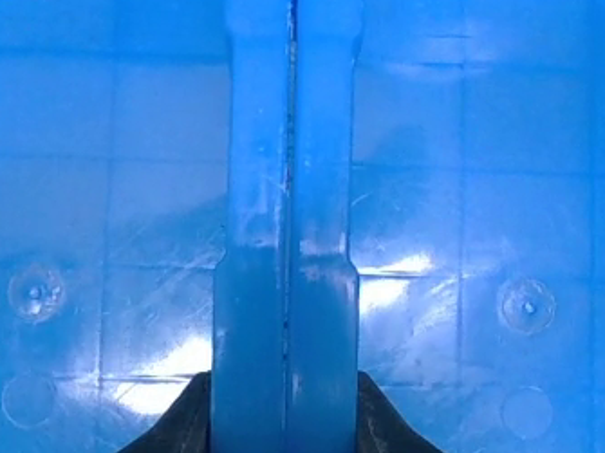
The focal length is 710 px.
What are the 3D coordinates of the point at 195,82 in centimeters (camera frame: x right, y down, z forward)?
(-3.4, -4.5, 22.9)

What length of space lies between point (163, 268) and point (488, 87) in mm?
117

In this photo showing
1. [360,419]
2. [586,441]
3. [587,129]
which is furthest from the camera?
[587,129]

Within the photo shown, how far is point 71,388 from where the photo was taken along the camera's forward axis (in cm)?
21.1

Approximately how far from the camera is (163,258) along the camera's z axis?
0.220 metres

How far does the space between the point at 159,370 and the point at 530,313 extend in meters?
0.115

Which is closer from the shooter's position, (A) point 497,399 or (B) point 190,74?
(A) point 497,399

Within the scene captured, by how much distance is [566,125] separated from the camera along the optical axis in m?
0.229

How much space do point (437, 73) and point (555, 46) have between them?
0.038 metres

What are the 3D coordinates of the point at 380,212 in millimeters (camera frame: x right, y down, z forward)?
(24, -4, 221)

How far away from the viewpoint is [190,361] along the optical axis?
21.2cm

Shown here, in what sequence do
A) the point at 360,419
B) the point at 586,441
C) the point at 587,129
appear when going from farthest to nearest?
the point at 587,129
the point at 586,441
the point at 360,419

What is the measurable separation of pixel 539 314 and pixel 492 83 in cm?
7.4

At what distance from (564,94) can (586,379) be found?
3.54 inches

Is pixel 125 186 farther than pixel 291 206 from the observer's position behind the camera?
Yes

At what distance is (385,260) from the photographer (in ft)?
0.716

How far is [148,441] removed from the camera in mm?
99

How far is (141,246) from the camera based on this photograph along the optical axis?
220mm

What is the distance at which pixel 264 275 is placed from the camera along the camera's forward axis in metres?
0.113

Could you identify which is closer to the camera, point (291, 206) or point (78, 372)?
point (291, 206)

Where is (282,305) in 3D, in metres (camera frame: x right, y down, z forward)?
(-0.003, 0.013, 0.112)

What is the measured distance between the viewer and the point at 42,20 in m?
0.228
